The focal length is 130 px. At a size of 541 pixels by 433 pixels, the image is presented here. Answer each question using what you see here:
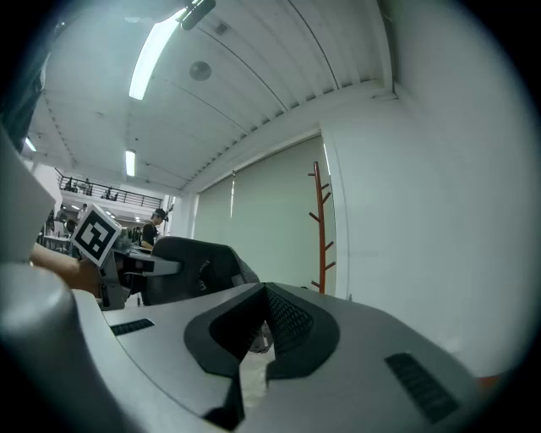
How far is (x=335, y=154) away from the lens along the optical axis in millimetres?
1086

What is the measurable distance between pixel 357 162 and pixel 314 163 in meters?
0.518

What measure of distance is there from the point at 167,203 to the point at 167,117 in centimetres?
377.7

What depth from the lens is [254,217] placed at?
6.059 feet

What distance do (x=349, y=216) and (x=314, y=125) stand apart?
120.0cm

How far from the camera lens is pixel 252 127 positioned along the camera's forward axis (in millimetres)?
1717

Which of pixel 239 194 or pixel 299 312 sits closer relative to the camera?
pixel 299 312

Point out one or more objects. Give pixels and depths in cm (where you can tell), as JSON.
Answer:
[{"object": "cap", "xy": [199, 266]}, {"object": "coat rack", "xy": [320, 229], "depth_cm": 71.9}]

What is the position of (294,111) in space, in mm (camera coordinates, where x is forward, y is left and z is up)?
(1382, -333, 1415)

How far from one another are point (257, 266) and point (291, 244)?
1.938 ft

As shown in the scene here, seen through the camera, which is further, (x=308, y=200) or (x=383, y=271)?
(x=308, y=200)

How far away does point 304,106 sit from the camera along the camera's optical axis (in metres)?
1.298

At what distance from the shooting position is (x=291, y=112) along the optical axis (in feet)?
4.632

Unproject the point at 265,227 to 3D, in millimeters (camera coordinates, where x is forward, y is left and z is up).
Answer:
(1709, 58, -128)

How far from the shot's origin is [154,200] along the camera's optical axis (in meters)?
4.233

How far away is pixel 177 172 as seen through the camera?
2.646 metres

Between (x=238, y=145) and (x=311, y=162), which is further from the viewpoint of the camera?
(x=238, y=145)

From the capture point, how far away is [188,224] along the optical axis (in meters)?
3.052
